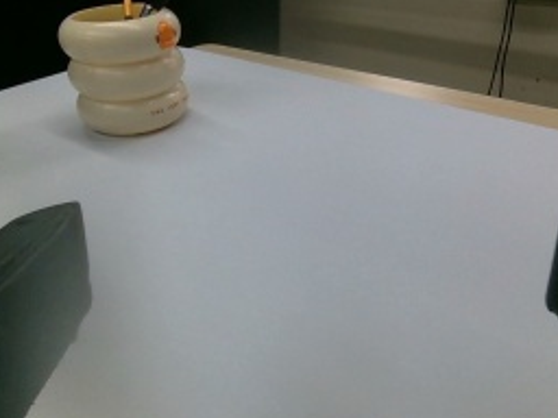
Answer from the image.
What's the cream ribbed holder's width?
9.8 cm.
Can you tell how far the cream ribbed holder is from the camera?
38.8 cm.
